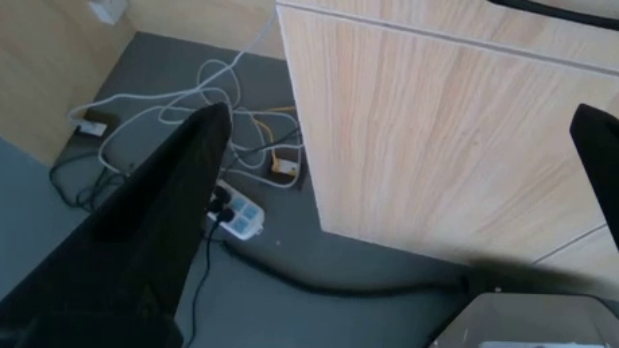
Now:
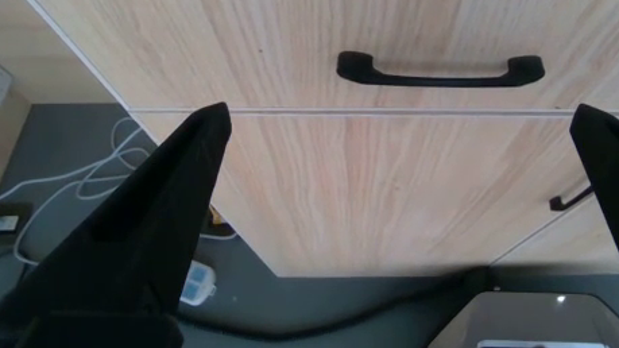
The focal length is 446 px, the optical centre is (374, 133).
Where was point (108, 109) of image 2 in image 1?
[199, 49]
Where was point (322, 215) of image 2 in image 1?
[395, 160]
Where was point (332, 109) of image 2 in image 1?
[451, 36]
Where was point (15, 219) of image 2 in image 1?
[104, 127]
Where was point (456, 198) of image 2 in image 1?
[527, 169]
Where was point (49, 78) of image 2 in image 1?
[158, 9]
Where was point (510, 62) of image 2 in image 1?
out of view
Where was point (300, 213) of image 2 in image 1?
[375, 154]
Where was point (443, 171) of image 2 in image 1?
[525, 131]
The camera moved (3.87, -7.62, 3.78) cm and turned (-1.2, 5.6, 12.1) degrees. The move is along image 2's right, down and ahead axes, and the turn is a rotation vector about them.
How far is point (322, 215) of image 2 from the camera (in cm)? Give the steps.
In image 1: (395, 160)
Lens distortion: small
With the camera's turn undone = (395, 160) rotated by (1.2, -5.6, -12.1) degrees = (356, 150)
Parallax in y = 150 - 215 = -65 px
Pixels from centre = 150 - 133 = 17 px
Depth = (focal length * move down - pixels from centre * move ahead) / parallax = (446 * (-7.62) - 17 * 3.78) / (-65) = (-3398.52 - 64.26) / (-65) = -3462.78 / (-65) = 53.3 cm
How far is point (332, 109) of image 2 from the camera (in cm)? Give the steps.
In image 1: (451, 36)
Lens distortion: small
With the camera's turn undone = (451, 36) rotated by (1.2, -5.6, -12.1) degrees = (384, 18)
Parallax in y = 18 - 109 = -91 px
Pixels from centre = 18 - 133 = -115 px
Depth = (focal length * move down - pixels from centre * move ahead) / parallax = (446 * (-7.62) - (-115) * 3.78) / (-91) = (-3398.52 - (-434.7)) / (-91) = -2963.82 / (-91) = 32.6 cm
